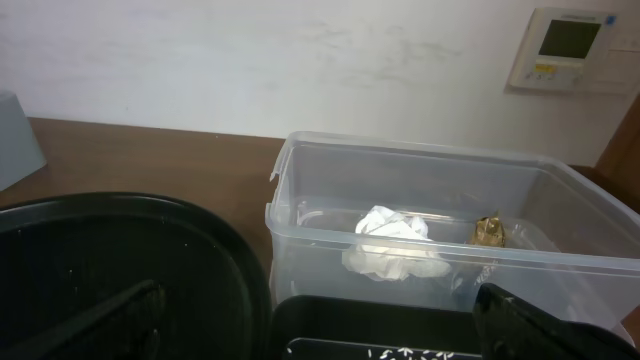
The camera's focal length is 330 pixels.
How far to the left or right of where the gripper is pointing is the white tissue near (378, 261)?
[A] left: 43 mm
[B] right: 43 mm
Answer:
[B]
How far in front of the tool tip does the white tissue near (378, 261) sit along the approach axis, ignoring sideways offset?
[A] 213 mm
[B] 61 mm
[C] 396 mm
[D] 114 mm
Answer:
[D]
